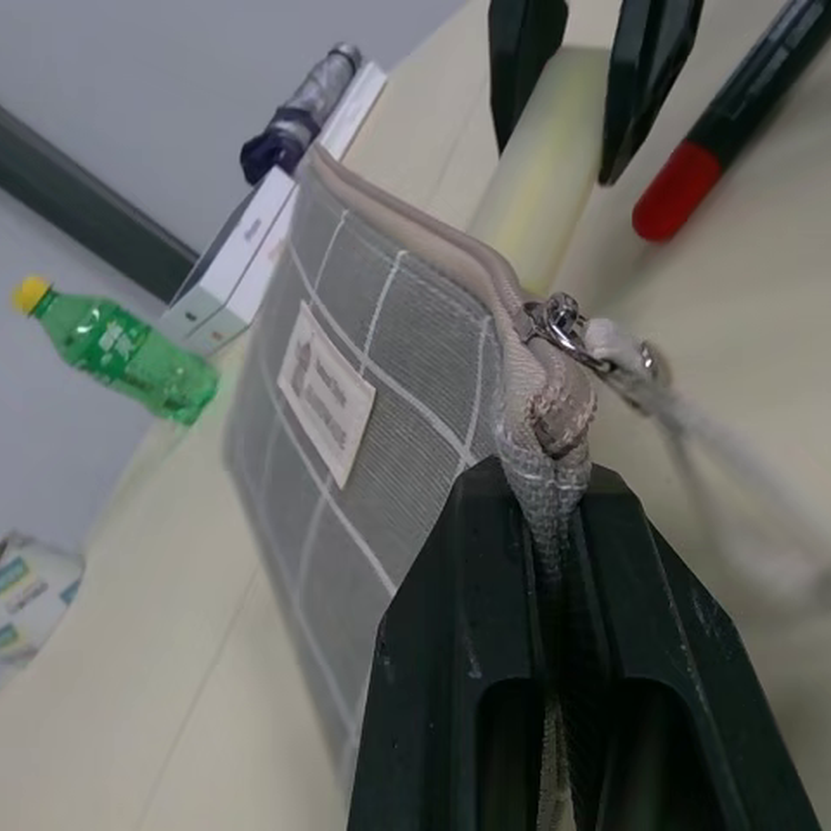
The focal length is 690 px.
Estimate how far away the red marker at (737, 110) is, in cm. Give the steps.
Physical span ≈ 1.9 cm
Endpoints: (717, 95), (762, 129)
Span in pixels = √((762 - 717)² + (129 - 95)²) = 56 px
Depth = focal length × physical span / span in pixels = 690 × 1.9 / 56 = 23.4 cm
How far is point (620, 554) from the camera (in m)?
0.07
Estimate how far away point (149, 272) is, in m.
0.92
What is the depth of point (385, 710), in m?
0.06
